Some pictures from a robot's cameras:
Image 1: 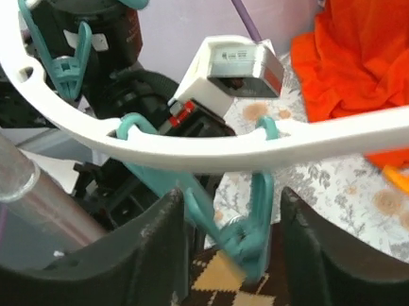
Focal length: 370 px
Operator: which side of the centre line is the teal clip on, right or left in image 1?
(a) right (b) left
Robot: (b)
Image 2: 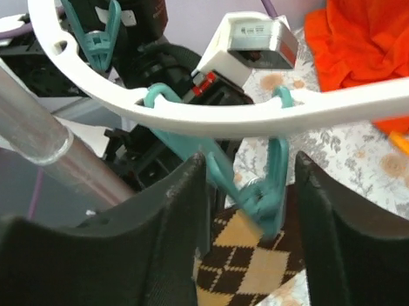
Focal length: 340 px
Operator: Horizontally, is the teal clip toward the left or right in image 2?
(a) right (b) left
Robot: (b)
